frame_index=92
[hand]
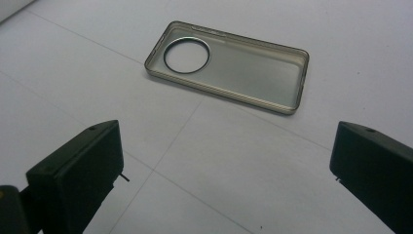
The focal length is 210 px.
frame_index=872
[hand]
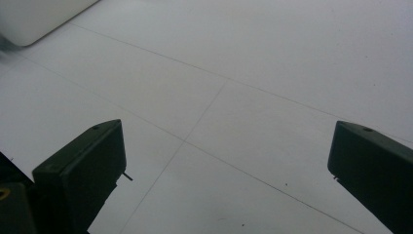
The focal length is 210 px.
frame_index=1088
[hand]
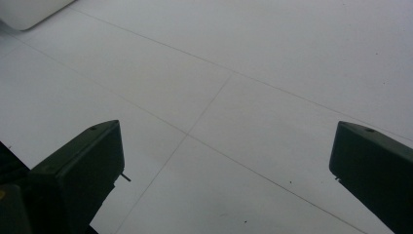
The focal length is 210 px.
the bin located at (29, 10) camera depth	31.4 cm.
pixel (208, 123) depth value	21.3 cm.
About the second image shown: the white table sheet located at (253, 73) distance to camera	25.2 cm.
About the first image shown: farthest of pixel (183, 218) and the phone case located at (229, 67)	The phone case located at (229, 67).
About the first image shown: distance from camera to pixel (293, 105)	20.9 cm.
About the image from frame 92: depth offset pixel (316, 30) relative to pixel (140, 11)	-4.0 cm.
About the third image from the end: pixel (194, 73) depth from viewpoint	23.7 cm.
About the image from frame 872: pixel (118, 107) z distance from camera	24.9 cm.
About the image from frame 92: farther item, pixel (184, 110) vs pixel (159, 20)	Pixel (159, 20).
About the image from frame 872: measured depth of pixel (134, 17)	35.2 cm.
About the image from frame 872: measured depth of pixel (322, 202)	16.8 cm.
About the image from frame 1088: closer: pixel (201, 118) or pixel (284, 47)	Pixel (201, 118).
